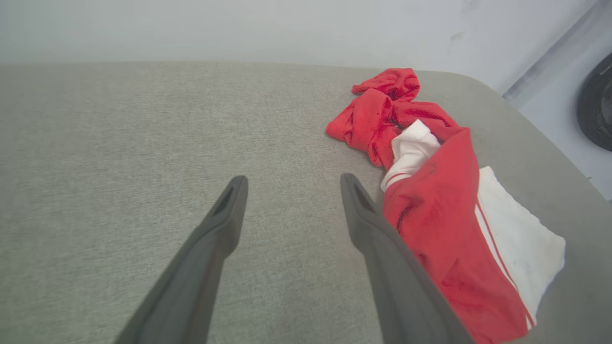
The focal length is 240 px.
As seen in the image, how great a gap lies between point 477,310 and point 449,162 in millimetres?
129

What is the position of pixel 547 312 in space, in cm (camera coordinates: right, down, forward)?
(25.1, 15.2, 22.0)

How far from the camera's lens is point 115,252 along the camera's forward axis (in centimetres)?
16.4

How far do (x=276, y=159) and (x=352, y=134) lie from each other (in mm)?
95

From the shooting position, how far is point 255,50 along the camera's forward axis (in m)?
0.536

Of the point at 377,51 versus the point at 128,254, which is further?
the point at 377,51

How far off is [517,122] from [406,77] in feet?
1.060

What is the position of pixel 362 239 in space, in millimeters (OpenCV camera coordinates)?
(20, 26, 80)

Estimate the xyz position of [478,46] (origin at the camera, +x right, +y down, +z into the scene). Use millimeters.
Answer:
(557, -376, 718)

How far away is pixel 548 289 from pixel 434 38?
0.652m

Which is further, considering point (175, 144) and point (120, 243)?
point (175, 144)

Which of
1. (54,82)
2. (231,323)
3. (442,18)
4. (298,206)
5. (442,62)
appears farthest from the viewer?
(442,62)

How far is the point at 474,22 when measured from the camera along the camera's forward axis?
2.101 ft

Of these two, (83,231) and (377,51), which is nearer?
(83,231)

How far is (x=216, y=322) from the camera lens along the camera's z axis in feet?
0.508

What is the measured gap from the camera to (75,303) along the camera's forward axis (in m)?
0.142

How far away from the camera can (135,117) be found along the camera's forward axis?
242 mm

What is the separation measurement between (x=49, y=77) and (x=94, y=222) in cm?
22.5

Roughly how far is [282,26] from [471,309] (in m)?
0.565

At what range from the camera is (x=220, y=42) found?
0.501 metres

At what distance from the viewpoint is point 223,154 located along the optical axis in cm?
23.4

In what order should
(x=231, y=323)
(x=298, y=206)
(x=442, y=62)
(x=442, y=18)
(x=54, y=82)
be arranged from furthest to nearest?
(x=442, y=62), (x=442, y=18), (x=54, y=82), (x=298, y=206), (x=231, y=323)

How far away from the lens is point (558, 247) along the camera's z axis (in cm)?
26.0
